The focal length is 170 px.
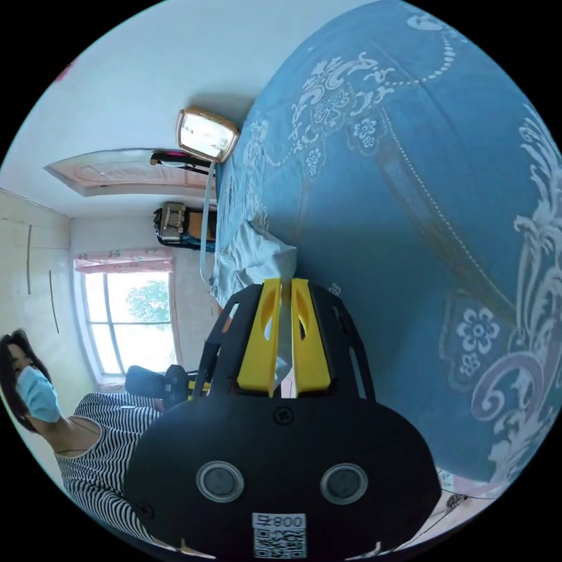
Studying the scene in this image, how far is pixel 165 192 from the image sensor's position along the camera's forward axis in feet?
7.650

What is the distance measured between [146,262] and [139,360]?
281.7cm

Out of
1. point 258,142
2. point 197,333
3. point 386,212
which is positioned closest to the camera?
point 386,212

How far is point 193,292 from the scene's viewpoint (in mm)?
4064

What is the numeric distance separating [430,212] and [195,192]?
329.3cm

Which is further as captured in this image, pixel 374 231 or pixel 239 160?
pixel 239 160

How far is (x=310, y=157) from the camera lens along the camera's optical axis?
1.217ft

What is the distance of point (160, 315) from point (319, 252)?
4884 mm

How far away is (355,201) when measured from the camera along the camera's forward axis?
10.65 inches

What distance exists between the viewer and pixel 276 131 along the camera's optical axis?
1.719 feet

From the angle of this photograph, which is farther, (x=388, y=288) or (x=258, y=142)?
(x=258, y=142)

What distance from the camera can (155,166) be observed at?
5.141ft

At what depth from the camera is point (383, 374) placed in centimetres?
22.0

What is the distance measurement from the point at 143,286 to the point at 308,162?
479.8 centimetres

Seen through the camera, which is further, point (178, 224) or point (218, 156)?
point (178, 224)

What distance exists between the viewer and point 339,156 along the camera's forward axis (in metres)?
0.289

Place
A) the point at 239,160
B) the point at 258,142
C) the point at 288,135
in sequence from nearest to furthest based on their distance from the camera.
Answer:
the point at 288,135
the point at 258,142
the point at 239,160

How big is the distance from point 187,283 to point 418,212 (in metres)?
4.560

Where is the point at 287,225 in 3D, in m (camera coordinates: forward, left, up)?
(0.472, -0.018, 0.158)

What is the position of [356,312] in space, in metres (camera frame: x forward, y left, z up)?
(0.275, -0.129, -0.054)

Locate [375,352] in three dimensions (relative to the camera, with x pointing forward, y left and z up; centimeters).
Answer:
(23.6, -15.2, -11.4)

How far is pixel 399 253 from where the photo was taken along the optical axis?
207mm

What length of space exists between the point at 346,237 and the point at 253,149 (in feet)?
2.576
